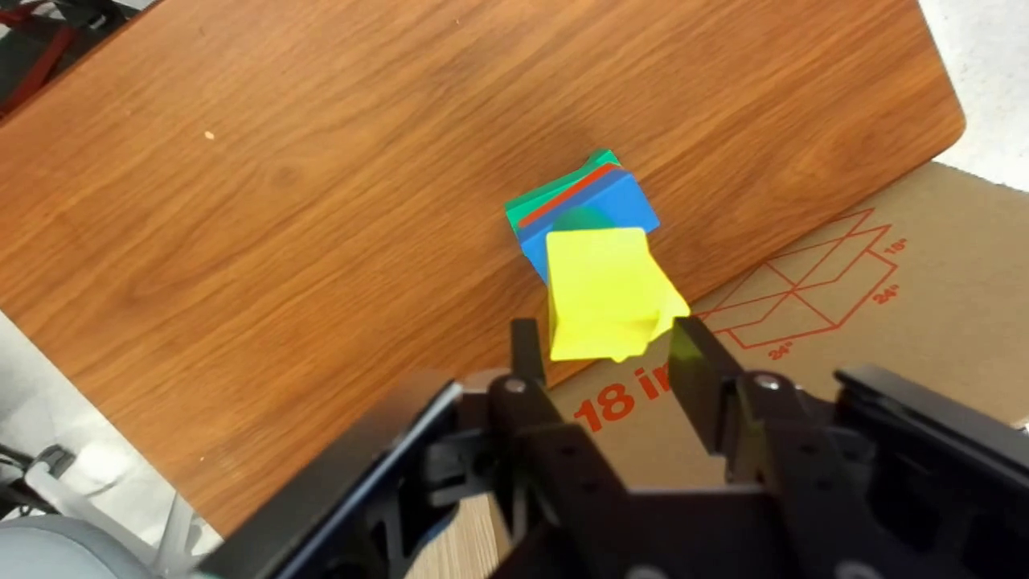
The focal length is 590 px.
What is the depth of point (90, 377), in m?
0.407
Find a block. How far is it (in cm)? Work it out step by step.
Position in the image: (616, 300)
Edge pixels: (615, 228), (621, 361)
Size in pixels = √((621 − 615)² + (361 − 228)²) = 133 px
Physical size ≈ 4.4 cm
Distance = focal length × physical size ÷ size in pixels = 590 × 4.4 ÷ 133 = 19.5 cm
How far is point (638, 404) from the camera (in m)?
0.393
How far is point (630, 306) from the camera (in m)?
0.180
